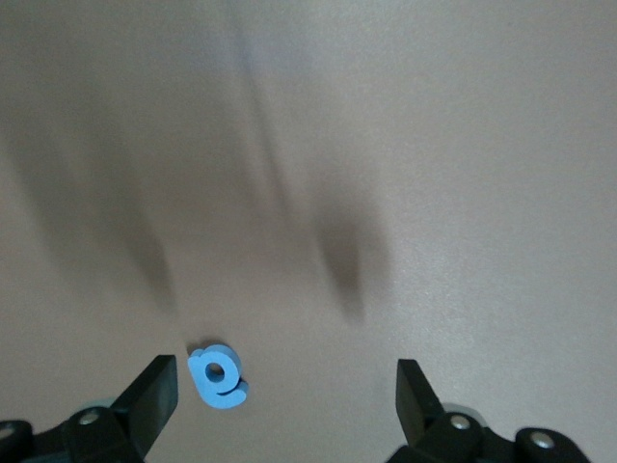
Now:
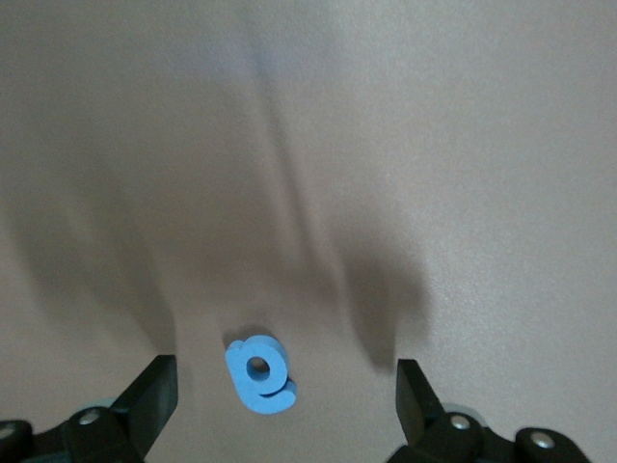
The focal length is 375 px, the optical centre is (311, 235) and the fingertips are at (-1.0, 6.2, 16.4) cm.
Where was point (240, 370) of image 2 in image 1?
[200, 374]
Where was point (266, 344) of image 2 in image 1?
[221, 352]
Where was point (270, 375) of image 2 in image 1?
[225, 377]
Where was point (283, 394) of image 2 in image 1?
[236, 392]
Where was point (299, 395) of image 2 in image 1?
[251, 392]
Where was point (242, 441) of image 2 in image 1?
[204, 431]
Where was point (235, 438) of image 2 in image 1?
[199, 429]
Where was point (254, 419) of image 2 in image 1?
[214, 413]
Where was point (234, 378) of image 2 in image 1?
[195, 380]
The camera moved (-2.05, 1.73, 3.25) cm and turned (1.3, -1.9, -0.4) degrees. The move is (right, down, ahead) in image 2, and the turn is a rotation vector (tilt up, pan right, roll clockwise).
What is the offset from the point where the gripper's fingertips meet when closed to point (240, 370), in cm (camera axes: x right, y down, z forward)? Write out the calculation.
In image 1: (200, 374)
Lens distortion: small
With the camera's turn undone = (200, 374) rotated by (-1.3, 1.9, 0.4) degrees = (212, 382)
Parallax in x = 212 - 240 = -28 px
Pixels from centre = 212 - 311 = -99 px
Depth = (focal length * move right - pixels from centre * move ahead) / parallax = (375 * (-2.05) - (-99) * 3.25) / (-28) = (-768.75 - (-321.75)) / (-28) = -447 / (-28) = 16.0 cm
Right of the camera = (x - centre x) * depth / focal length = (240 - 311) * 16.0 / 375 = -3.0 cm
Down from the camera = (y - centre y) * depth / focal length = (370 - 235) * 16.0 / 375 = 5.8 cm
From the fingertips = (right, down, depth) - fingertips = (-3.0, 5.8, 16.0) - (-1.0, 6.2, 16.4) = (-2.0, -0.4, -0.4) cm
If I closed now, would that point be between the fingertips? maybe
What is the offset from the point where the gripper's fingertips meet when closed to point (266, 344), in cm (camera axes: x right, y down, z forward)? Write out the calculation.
In image 1: (221, 352)
Lens distortion: small
With the camera's turn undone = (221, 352) rotated by (-1.3, 1.9, 0.4) degrees = (233, 360)
Parallax in x = 233 - 266 = -33 px
Pixels from centre = 233 - 311 = -78 px
Depth = (focal length * move right - pixels from centre * move ahead) / parallax = (375 * (-2.05) - (-78) * 3.25) / (-33) = (-768.75 - (-253.5)) / (-33) = -515.25 / (-33) = 15.6 cm
Right of the camera = (x - centre x) * depth / focal length = (266 - 311) * 15.6 / 375 = -1.9 cm
Down from the camera = (y - centre y) * depth / focal length = (344 - 235) * 15.6 / 375 = 4.5 cm
From the fingertips = (right, down, depth) - fingertips = (-1.9, 4.5, 15.6) - (-1.0, 6.2, 16.4) = (-0.9, -1.7, -0.8) cm
If I closed now, would that point be between the fingertips? maybe
